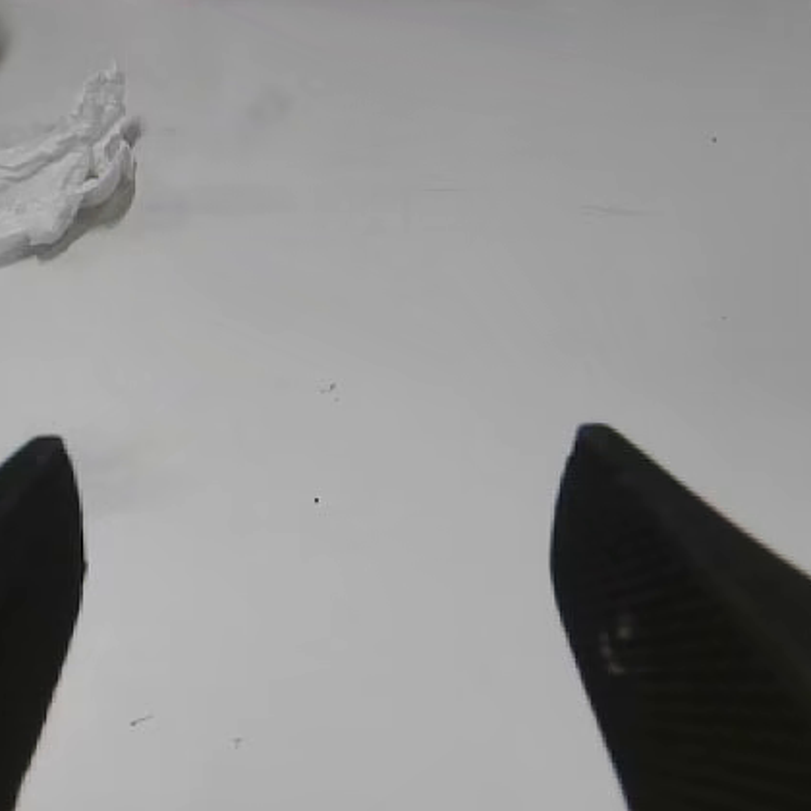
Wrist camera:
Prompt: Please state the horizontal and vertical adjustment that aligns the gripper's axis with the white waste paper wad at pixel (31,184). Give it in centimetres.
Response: 13.4 cm to the left; 5.9 cm down

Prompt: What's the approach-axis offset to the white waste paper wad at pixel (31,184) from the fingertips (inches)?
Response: 13.5 in

